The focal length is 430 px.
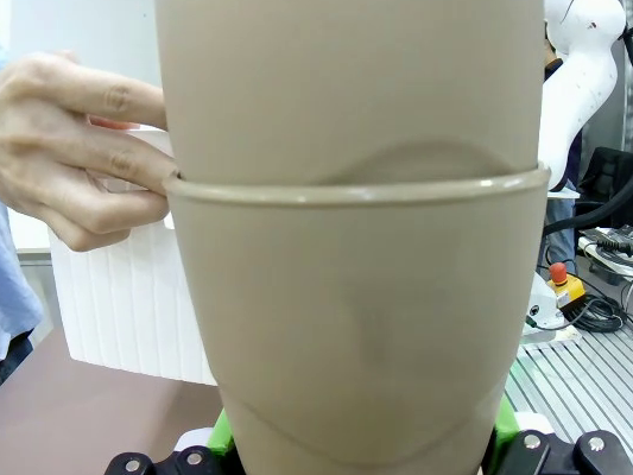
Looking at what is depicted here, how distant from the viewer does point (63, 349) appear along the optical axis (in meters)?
0.51

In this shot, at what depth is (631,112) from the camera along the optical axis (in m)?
2.67

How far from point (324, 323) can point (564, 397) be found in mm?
707

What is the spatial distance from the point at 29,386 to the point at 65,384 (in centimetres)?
5.4

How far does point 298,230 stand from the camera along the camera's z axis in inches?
2.59

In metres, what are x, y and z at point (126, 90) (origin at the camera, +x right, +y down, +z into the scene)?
(-0.075, -0.059, 0.153)

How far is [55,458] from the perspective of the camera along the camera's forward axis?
1.063 feet

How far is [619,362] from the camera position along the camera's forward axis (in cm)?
65.7

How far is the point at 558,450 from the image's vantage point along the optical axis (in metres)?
0.09

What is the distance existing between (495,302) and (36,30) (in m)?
2.28

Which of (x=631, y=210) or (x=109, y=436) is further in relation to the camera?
(x=631, y=210)

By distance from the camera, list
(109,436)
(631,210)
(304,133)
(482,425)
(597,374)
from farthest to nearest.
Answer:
1. (631,210)
2. (597,374)
3. (109,436)
4. (482,425)
5. (304,133)

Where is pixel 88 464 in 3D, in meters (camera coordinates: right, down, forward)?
(-0.215, 0.211, 0.324)

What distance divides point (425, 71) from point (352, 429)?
6.6 cm

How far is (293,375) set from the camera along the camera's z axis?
0.251 feet

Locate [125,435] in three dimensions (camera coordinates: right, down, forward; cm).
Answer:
(-19.2, 19.5, 36.9)

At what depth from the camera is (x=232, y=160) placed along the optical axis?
6.8 centimetres

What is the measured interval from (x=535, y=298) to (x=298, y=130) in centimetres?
85.5

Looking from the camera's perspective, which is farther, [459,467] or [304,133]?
[459,467]

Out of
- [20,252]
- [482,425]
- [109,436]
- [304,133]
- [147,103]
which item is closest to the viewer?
[304,133]

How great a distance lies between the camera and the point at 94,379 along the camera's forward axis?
455 mm

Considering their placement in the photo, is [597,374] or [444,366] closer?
[444,366]

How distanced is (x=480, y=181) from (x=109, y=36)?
9.721 feet
